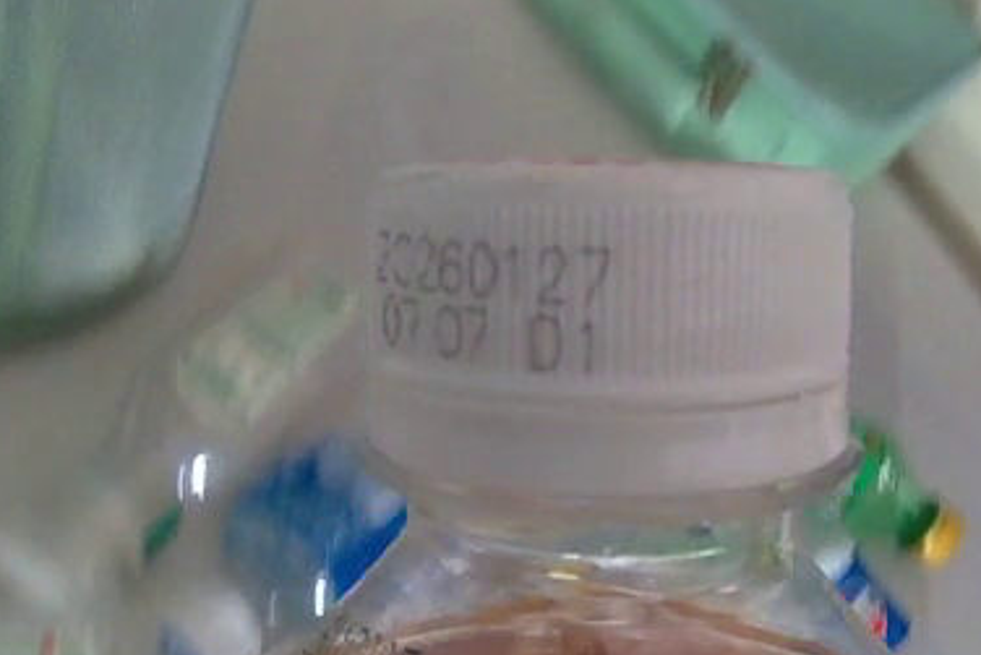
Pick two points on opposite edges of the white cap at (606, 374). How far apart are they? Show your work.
Actual size ≈ 2.2 cm
Opposite edges: (604, 497), (612, 163)
Size in the image = √((612 - 604)² + (497 - 163)²) = 334 px
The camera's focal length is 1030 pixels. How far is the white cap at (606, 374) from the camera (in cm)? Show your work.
Depth = focal length · actual size / size in the image = 1030 · 2.2 / 334 = 6.8 cm
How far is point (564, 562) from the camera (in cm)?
7.2
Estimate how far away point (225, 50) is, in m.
0.339
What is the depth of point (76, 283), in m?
0.373
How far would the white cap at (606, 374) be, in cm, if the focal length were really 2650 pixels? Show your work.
Depth = focal length · actual size / size in the image = 2650 · 2.2 / 334 = 17.5 cm
